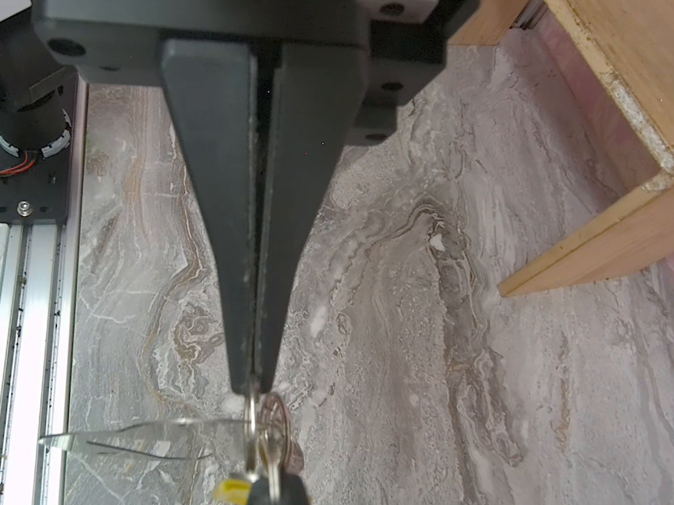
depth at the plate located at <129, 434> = 0.351 m.
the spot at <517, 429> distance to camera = 0.472 m.
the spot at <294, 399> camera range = 0.409 m.
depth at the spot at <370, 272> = 0.497 m.
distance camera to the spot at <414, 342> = 0.477 m.
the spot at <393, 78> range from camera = 0.132 m.
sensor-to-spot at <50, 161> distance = 0.420 m.
